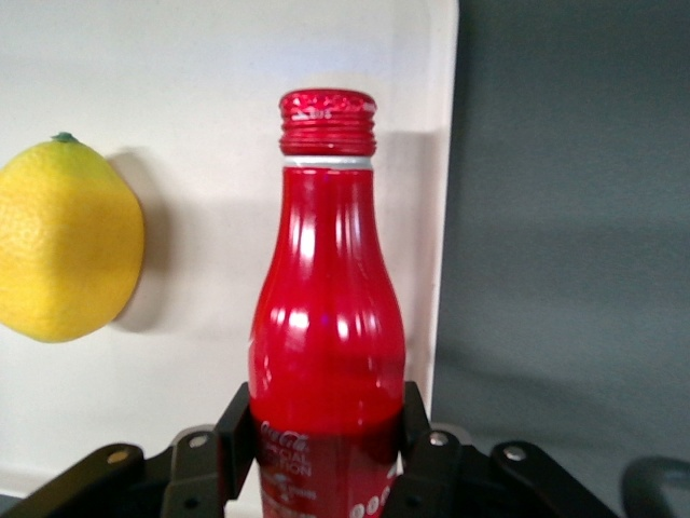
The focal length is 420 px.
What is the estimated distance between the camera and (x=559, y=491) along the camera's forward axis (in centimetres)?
8.5

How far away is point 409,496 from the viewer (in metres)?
0.077

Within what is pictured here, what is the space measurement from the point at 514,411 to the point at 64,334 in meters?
0.192

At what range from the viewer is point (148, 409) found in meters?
0.214

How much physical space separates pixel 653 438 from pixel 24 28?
34.4cm

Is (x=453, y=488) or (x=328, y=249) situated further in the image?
(x=328, y=249)

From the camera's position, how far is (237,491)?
11.8cm

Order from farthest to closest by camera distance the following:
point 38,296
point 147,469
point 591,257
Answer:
point 591,257 → point 38,296 → point 147,469

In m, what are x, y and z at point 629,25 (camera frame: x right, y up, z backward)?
(0.107, 0.090, -0.158)

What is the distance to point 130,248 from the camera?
0.565 feet

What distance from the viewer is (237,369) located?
0.662 feet

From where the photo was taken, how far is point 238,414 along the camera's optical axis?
124mm

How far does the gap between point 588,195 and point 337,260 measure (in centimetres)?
12.1

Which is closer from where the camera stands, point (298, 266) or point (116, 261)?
point (298, 266)

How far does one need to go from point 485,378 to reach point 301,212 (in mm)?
127

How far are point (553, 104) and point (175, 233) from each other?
17.6 centimetres

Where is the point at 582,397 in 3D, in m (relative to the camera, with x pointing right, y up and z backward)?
(0.102, -0.060, -0.180)

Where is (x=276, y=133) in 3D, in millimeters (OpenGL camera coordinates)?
(-32, 56, -183)

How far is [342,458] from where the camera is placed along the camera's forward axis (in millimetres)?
110

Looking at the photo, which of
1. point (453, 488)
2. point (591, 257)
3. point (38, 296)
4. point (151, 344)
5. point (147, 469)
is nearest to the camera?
point (453, 488)

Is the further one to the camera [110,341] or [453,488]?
[110,341]

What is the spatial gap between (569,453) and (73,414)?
25.2 centimetres

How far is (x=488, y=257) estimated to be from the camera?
17.9 cm
